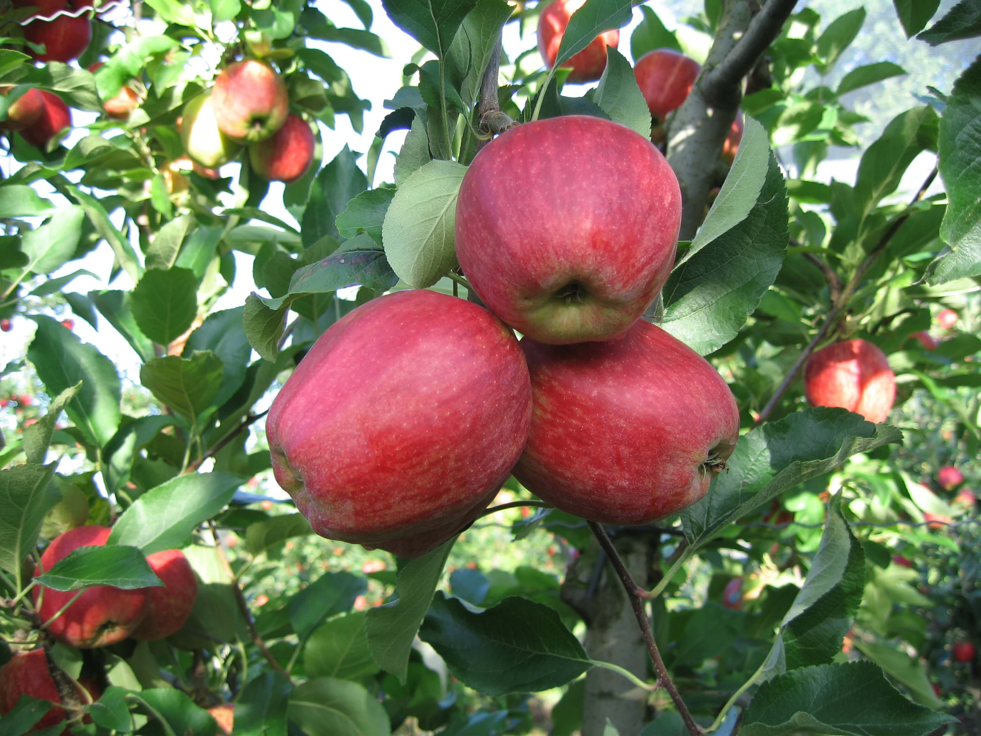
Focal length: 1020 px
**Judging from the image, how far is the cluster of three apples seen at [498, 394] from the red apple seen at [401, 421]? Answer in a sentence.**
The distance separating the cluster of three apples seen at [498, 394] and the red apple seen at [401, 421] is roughly 2.9 centimeters.

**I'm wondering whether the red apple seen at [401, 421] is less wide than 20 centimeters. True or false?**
True.

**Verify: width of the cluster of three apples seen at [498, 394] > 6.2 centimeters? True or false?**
True.

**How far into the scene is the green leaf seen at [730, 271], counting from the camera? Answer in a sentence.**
The range from the camera to the green leaf seen at [730, 271] is 35.8 centimeters.

